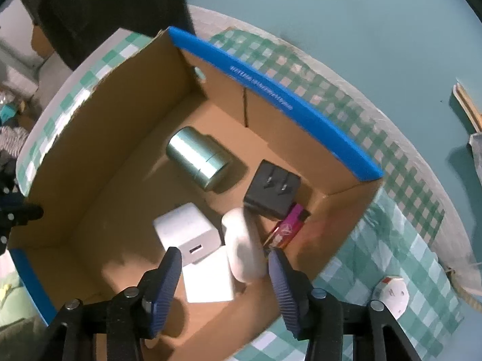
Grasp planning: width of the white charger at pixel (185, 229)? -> approximately 4.8 centimetres
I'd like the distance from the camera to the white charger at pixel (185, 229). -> approximately 18.3 centimetres
